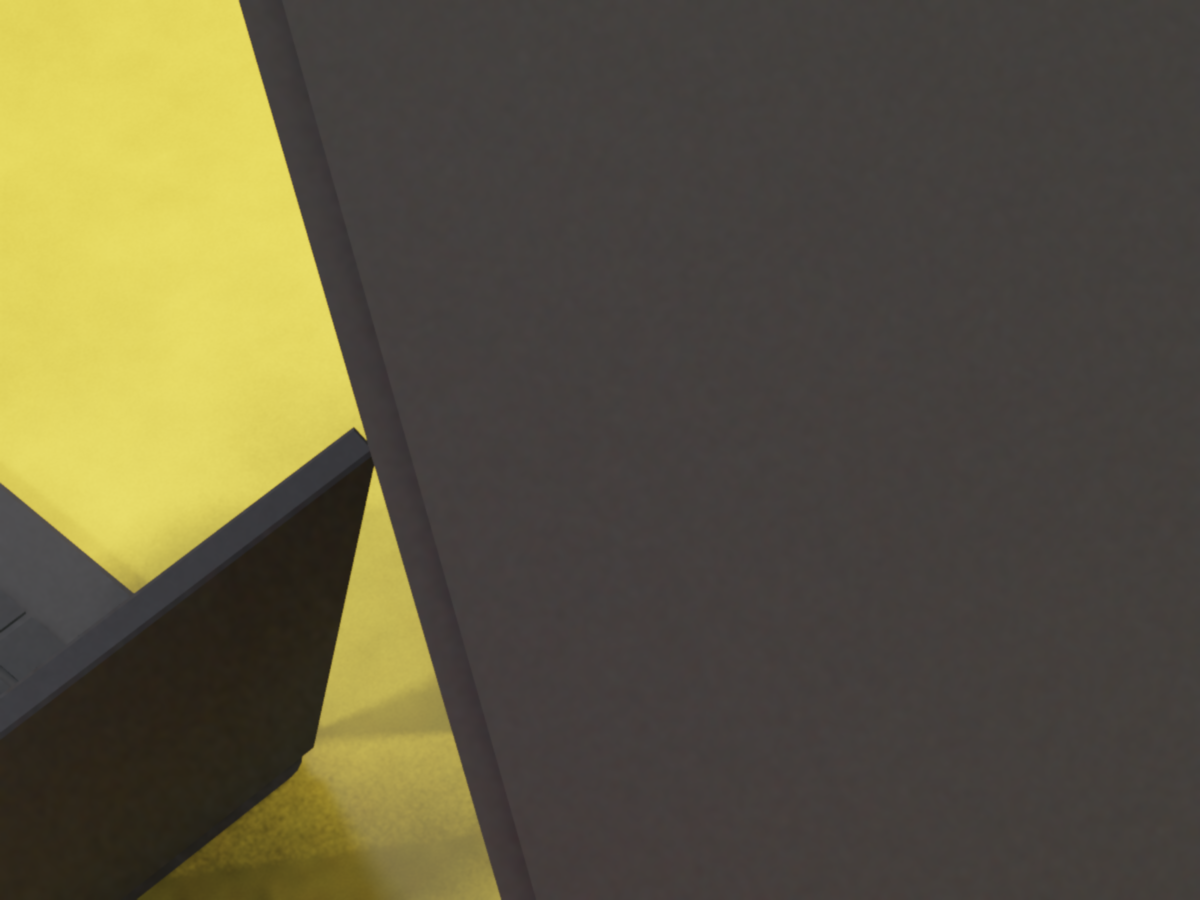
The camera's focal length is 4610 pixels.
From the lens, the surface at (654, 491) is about 26.2 inches away.
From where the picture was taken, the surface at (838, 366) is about 25.4 inches away.
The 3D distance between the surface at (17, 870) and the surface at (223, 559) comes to 4.6 inches.
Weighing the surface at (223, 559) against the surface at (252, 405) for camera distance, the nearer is the surface at (223, 559).
